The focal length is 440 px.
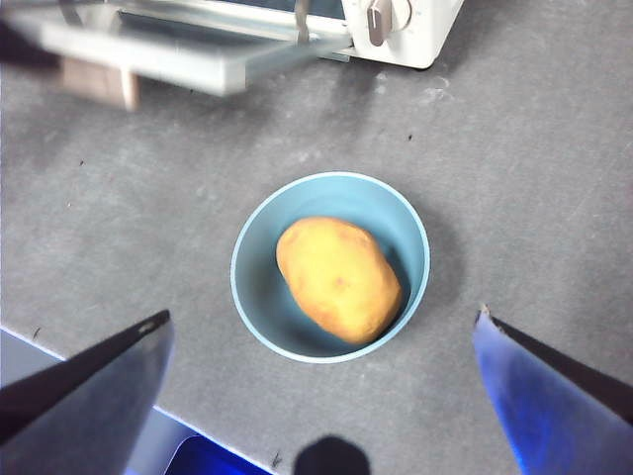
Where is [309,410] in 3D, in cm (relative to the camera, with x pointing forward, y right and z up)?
(28.7, -1.0, -11.2)

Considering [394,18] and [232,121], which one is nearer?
[394,18]

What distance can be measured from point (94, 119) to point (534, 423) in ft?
1.49

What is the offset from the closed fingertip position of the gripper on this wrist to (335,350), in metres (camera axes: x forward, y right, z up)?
(0.143, 0.007, -0.045)

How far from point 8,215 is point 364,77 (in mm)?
343

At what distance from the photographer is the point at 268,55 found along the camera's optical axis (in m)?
0.29

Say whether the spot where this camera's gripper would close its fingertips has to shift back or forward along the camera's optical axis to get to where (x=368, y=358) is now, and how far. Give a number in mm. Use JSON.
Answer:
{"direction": "forward", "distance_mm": 158}

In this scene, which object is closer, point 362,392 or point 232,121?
point 362,392

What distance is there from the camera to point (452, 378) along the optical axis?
0.904 ft

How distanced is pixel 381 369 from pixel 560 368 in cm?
20.0

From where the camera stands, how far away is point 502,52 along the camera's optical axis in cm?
36.3

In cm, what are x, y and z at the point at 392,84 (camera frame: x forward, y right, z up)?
(37.5, 5.7, 12.7)

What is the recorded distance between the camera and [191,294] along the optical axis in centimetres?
33.8

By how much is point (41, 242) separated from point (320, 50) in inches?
11.40

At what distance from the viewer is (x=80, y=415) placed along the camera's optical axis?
88mm

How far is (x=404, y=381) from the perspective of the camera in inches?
11.08

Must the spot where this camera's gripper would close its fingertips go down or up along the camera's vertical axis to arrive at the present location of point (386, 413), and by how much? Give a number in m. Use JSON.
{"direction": "down", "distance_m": 0.083}

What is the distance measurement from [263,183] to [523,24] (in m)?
0.25

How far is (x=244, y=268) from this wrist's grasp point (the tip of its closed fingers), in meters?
0.16

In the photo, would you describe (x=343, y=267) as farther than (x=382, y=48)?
No

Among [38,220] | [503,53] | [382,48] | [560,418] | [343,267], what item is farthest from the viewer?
[38,220]

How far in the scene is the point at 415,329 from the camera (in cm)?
29.3

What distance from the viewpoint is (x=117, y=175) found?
1.309 ft

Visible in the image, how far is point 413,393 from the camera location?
0.28 meters

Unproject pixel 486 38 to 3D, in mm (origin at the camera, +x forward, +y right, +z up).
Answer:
(373, 134, 165)

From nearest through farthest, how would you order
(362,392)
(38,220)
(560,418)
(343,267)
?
1. (560,418)
2. (343,267)
3. (362,392)
4. (38,220)

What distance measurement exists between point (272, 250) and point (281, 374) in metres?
0.08
